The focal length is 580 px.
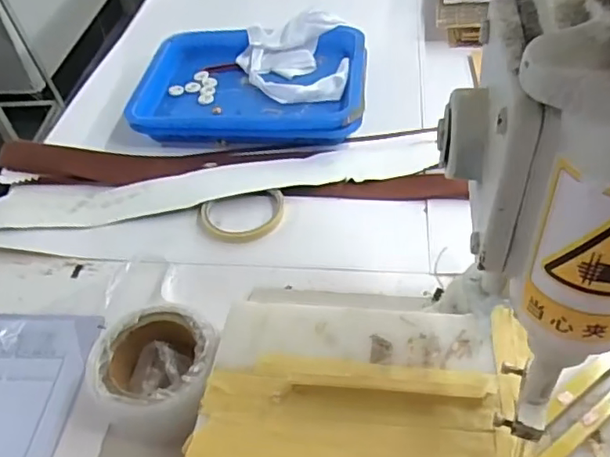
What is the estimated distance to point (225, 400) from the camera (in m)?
0.41

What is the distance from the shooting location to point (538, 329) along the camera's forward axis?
0.27 meters

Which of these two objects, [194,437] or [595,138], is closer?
[595,138]

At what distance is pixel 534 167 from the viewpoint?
0.727 ft

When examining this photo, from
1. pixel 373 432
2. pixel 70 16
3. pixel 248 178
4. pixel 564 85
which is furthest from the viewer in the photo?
pixel 70 16

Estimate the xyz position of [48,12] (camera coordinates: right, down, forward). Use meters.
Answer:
(-0.780, -0.660, 1.798)

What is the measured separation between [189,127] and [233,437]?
16.81 inches

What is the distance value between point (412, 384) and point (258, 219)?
0.897ft

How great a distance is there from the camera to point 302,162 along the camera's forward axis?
2.194ft

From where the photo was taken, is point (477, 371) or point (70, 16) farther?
point (70, 16)

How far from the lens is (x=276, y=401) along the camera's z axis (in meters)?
0.41

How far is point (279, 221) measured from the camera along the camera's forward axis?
2.019 feet

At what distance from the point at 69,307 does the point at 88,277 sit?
0.03 m

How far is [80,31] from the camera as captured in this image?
6.603 ft

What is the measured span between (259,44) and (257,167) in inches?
8.37

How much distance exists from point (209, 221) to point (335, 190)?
0.14 m

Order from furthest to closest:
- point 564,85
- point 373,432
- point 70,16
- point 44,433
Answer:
point 70,16
point 44,433
point 373,432
point 564,85

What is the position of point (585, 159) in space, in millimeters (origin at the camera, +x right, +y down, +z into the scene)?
(97, -24, 200)

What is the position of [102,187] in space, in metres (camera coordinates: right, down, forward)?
(-0.230, -0.047, 0.669)

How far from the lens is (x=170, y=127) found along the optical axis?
0.72 m

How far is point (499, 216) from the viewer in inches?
9.51

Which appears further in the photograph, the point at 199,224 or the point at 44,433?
the point at 199,224

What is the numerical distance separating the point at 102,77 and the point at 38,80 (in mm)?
1164
